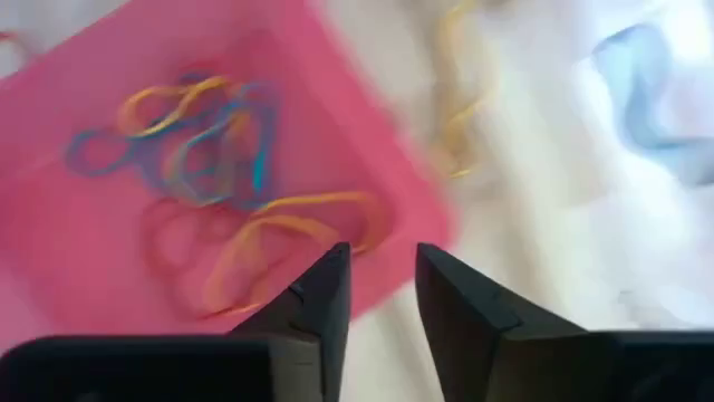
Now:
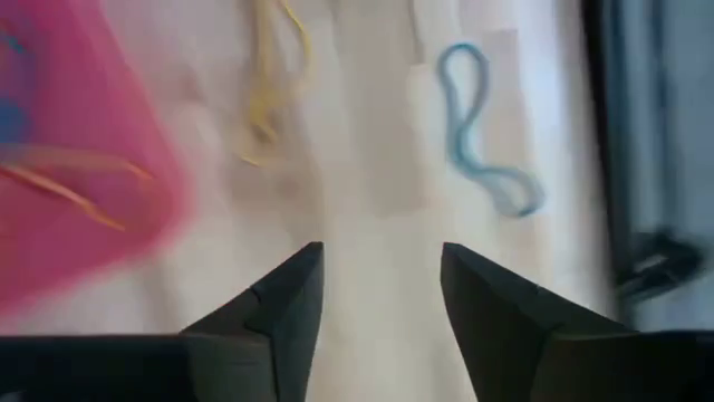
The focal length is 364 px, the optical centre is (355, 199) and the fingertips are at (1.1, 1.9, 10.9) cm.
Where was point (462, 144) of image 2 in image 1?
[635, 124]
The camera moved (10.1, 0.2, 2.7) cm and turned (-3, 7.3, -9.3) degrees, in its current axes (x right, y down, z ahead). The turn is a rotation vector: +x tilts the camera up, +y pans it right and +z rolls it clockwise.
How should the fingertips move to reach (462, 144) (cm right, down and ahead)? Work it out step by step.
Match in image 1: (635, 124)
Lens distortion: small
Corrected for the turn = (635, 124) rotated by (3, -7.3, 9.3) degrees = (578, 151)
Shift in x = 578 − 462 = 116 px
Pixels from centre = 578 − 355 = 223 px
Depth = (focal length × move right − pixels from centre × move ahead) / shift = (364 × 10.1 − 223 × 2.7) / 116 = (3676.4 − 602.1) / 116 = 3074.3 / 116 = 26.5 cm
Right of the camera = (x − centre x) × depth / focal length = (462 − 355) × 26.5 / 364 = 7.8 cm
Down from the camera = (y − centre y) × depth / focal length = (144 − 199) × 26.5 / 364 = -4.0 cm
From the fingertips = (right, down, depth) − fingertips = (7.8, -4.0, 26.5) − (1.1, 1.9, 10.9) = (6.7, -5.9, 15.6) cm
Would the fingertips close on that exact spot? no
